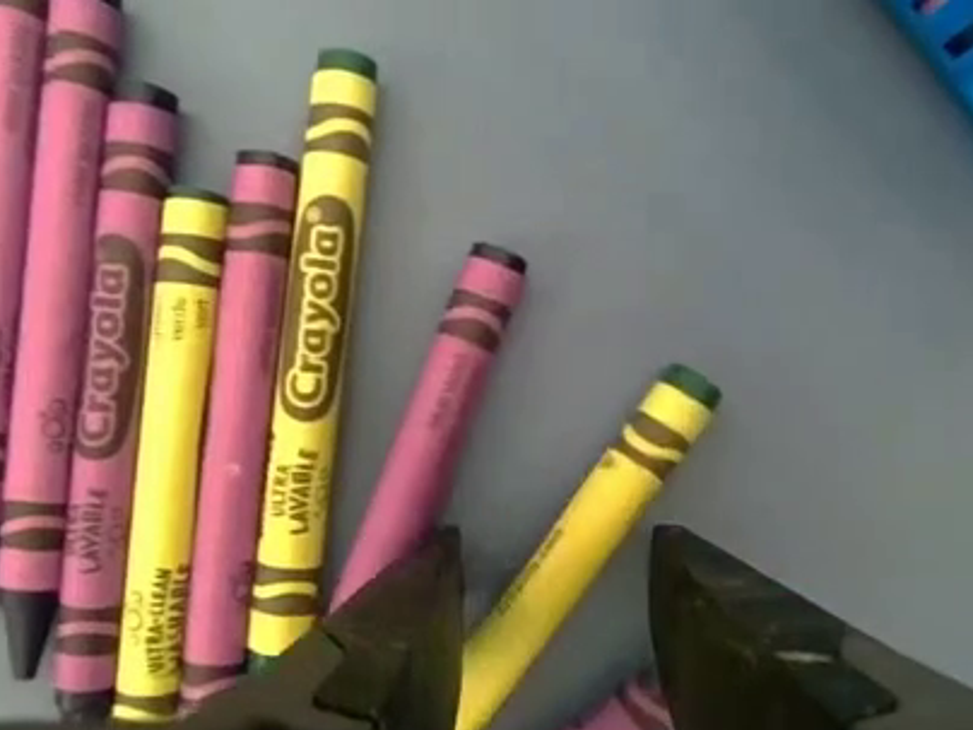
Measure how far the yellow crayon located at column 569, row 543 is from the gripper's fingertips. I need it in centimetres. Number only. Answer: 0.7
